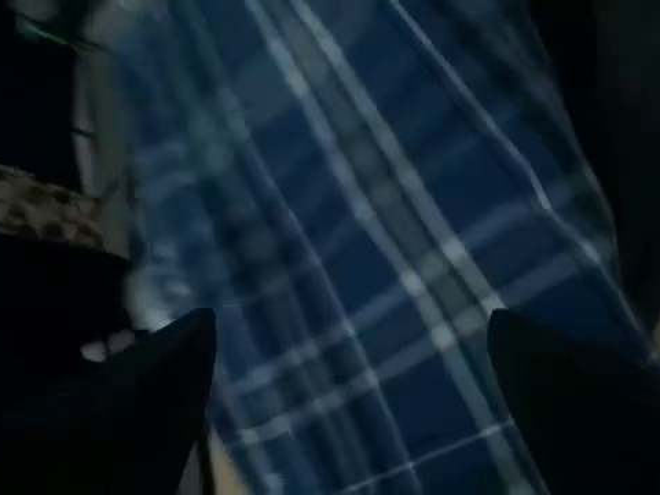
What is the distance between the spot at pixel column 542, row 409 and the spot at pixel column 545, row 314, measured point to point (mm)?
47 mm

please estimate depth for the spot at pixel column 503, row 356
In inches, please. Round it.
4 in

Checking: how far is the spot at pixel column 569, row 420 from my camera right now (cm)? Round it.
8 cm

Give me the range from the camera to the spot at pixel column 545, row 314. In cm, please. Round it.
13 cm

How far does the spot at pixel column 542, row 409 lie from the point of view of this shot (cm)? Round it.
9 cm

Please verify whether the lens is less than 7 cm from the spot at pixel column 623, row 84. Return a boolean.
False

